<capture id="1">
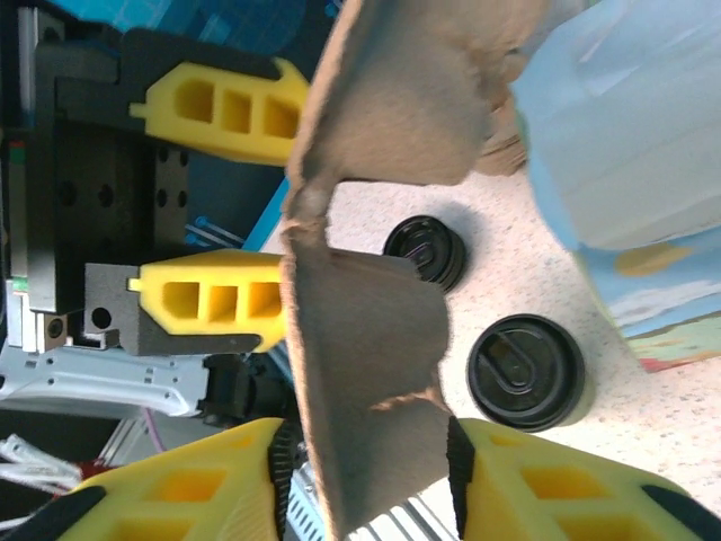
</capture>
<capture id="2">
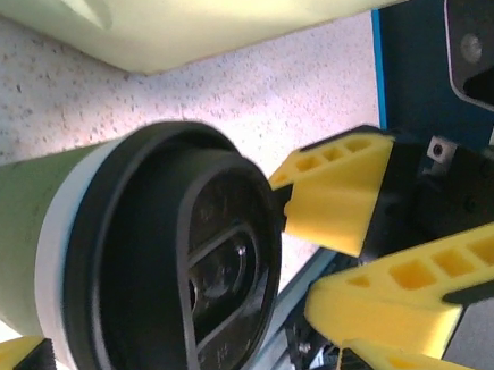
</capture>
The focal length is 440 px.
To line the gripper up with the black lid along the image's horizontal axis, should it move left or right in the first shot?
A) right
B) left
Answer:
A
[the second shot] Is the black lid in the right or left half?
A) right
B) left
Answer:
B
